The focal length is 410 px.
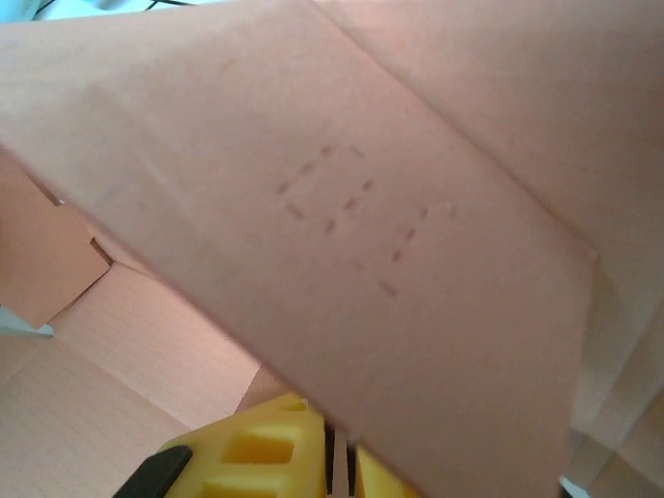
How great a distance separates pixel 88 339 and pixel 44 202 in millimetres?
56

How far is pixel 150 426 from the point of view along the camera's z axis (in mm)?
142

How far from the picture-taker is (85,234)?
0.168 metres

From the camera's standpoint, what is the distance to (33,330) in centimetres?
16.8

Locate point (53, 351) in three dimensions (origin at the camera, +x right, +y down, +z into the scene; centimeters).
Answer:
(-11.3, 4.0, 16.4)

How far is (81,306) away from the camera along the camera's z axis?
0.569 ft

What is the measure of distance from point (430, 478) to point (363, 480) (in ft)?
0.037

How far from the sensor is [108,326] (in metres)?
0.166

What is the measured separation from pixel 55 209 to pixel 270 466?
0.472 ft

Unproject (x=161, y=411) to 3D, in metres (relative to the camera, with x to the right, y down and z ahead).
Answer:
(-0.061, 0.056, 0.145)

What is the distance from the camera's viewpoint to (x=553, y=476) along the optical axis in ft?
0.175

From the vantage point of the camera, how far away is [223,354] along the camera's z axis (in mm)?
151

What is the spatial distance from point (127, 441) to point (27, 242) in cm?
8.2

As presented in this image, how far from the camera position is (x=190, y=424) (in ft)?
0.462

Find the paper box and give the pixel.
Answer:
(342, 208)
